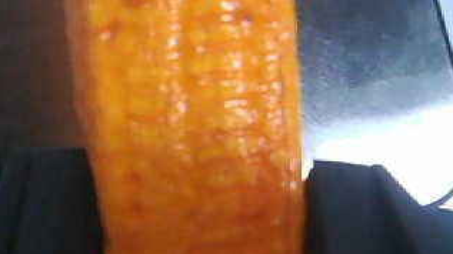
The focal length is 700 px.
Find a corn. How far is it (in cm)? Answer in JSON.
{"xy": [180, 52], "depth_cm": 9.5}
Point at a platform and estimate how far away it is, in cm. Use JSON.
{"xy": [359, 22], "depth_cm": 20.6}
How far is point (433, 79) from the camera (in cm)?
21.2
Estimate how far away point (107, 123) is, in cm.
9.6
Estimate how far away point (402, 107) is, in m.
0.21
